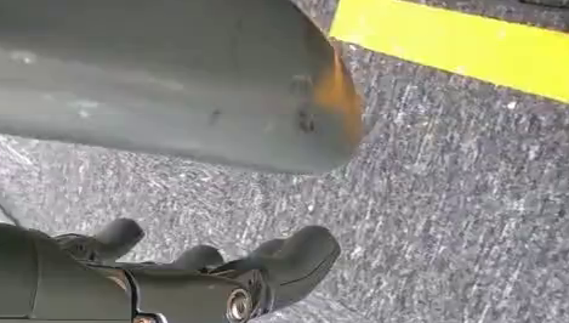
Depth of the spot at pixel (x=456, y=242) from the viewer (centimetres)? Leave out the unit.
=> 60.9
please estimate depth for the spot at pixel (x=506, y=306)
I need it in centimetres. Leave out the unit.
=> 58.7
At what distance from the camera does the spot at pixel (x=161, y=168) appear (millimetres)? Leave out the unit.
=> 849
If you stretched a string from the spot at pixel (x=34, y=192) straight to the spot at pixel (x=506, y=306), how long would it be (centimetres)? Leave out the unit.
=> 90.4
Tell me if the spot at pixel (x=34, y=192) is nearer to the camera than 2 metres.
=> Yes.
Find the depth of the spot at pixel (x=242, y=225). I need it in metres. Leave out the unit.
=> 0.770
